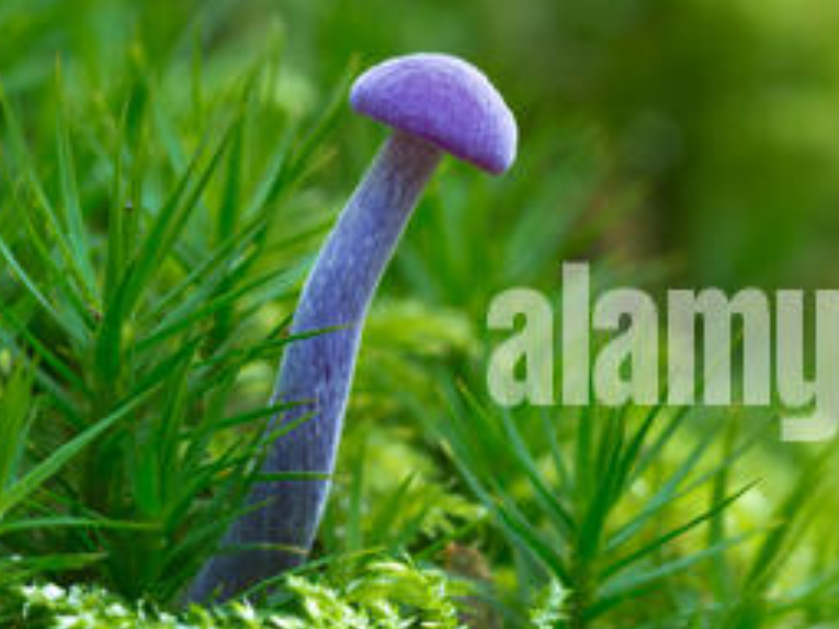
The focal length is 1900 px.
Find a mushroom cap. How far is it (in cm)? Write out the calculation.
Pixel: (442, 107)
Opposite edges: (363, 74), (514, 139)
Size in pixels = √((514 − 363)² + (139 − 74)²) = 164 px
Actual size ≈ 1.7 cm
Distance from the camera = focal length × actual size / size in pixels = 1900 × 1.7 / 164 = 19.7 cm
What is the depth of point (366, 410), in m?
0.251
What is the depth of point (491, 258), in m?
0.291
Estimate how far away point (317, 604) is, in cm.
19.0
